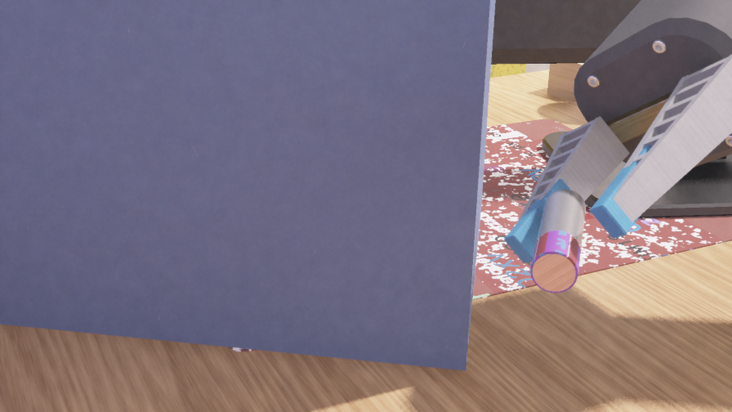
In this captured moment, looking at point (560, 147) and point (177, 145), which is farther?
point (177, 145)

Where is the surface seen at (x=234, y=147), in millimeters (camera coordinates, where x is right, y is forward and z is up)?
(-63, 401, 28)

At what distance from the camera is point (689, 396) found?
0.413 metres

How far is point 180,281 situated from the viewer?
0.436 m

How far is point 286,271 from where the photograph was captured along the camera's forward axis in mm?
424

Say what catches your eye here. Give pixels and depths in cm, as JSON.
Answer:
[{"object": "battery", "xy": [559, 242], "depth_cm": 25.9}]

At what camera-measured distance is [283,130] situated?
39.4 centimetres

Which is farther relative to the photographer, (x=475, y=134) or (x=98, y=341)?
(x=98, y=341)

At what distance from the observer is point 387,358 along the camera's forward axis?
0.434 m

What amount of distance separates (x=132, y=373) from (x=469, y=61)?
0.750 ft

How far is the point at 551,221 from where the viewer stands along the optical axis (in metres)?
0.274

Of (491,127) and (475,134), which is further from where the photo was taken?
(491,127)

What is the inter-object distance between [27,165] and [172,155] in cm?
7.8

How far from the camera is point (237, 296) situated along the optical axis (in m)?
0.434

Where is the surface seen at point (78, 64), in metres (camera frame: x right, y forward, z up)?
(-0.136, 0.397, 0.067)

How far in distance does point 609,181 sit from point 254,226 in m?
0.332

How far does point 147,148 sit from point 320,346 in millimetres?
134

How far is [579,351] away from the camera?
449 mm
